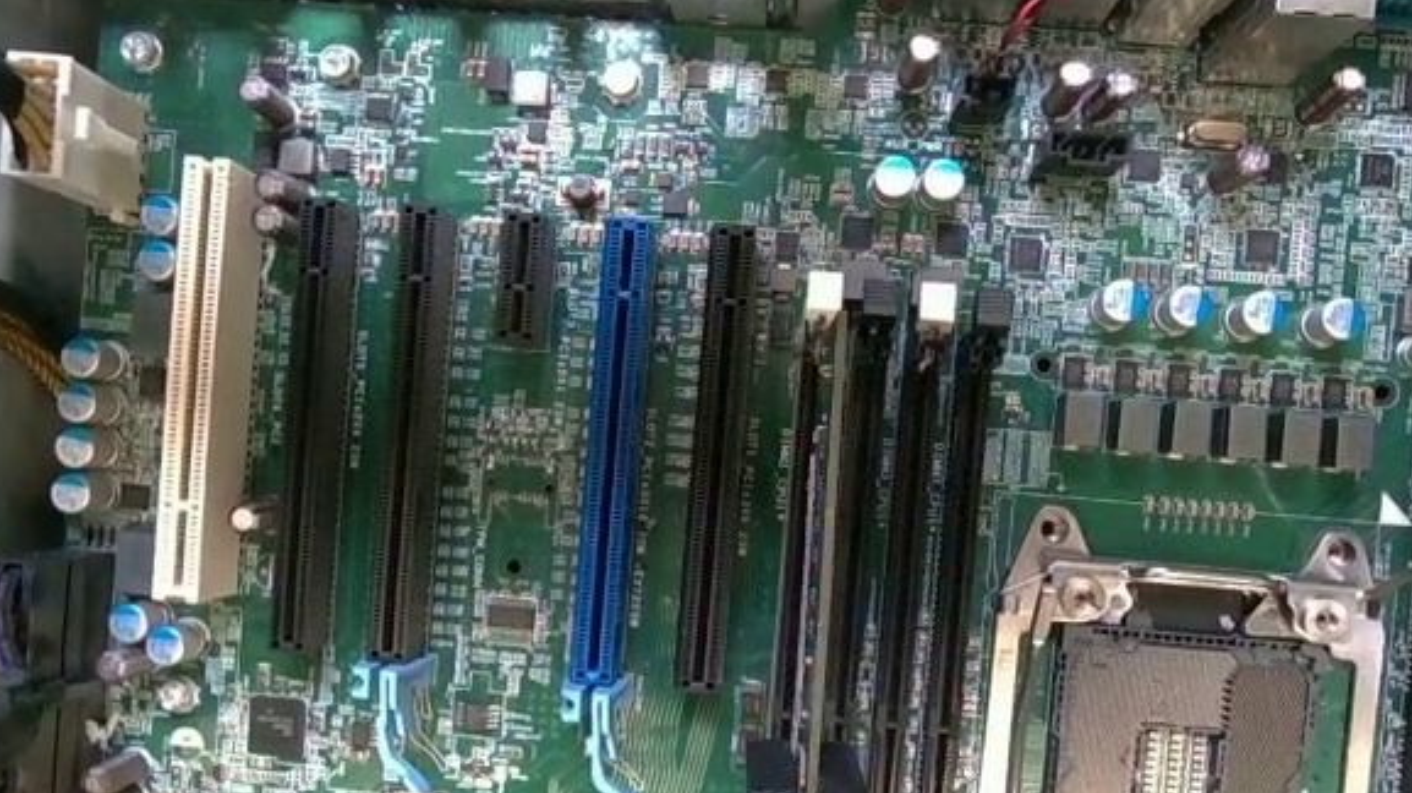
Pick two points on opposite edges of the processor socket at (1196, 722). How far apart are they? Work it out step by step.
Physical size ≈ 7.7 cm
Edge pixels: (987, 701), (1377, 741)
Apparent size = √((1377 − 987)² + (741 − 701)²) = 392 px
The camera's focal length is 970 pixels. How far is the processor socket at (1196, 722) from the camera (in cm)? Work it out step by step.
Distance from the camera = focal length × physical size / apparent size = 970 × 7.7 / 392 = 19.1 cm
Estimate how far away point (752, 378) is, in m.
0.192
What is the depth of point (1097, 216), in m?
0.189
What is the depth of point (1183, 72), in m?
0.188
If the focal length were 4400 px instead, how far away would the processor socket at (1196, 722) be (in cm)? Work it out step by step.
Distance from the camera = focal length × physical size / apparent size = 4400 × 7.7 / 392 = 86.4 cm
